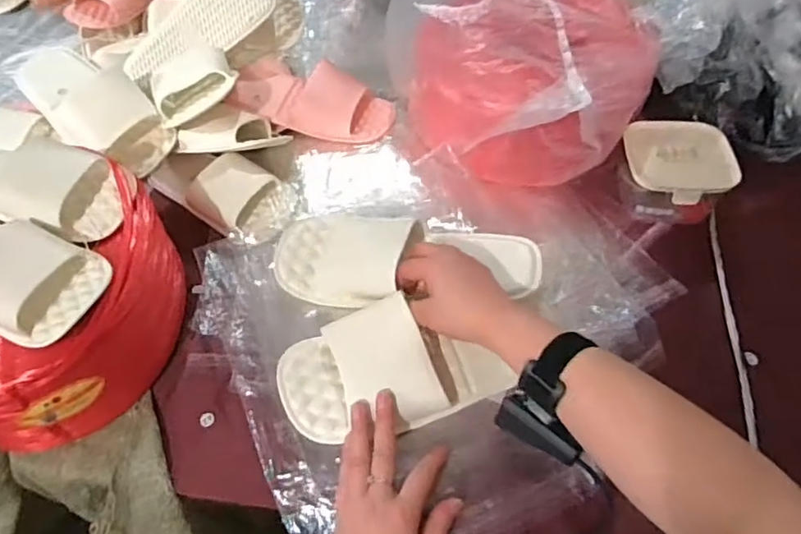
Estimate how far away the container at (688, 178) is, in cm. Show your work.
Edges: (619, 174), (742, 174)
Physical size across the view ~ 14.0 cm
Size in pixels = 742 - 619 = 123 px
Focal length ~ 580 px
Distance from the camera = focal length * physical size / size in pixels = 580 * 14.0 / 123 = 66.0 cm
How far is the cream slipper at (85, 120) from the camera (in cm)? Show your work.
Edges: (40, 50), (154, 170)
Physical size across the view ~ 21.6 cm
Size in pixels = sqrt((154 - 40)**2 + (170 - 50)**2) = 166 px
Distance from the camera = focal length * physical size / size in pixels = 580 * 21.6 / 166 = 75.5 cm
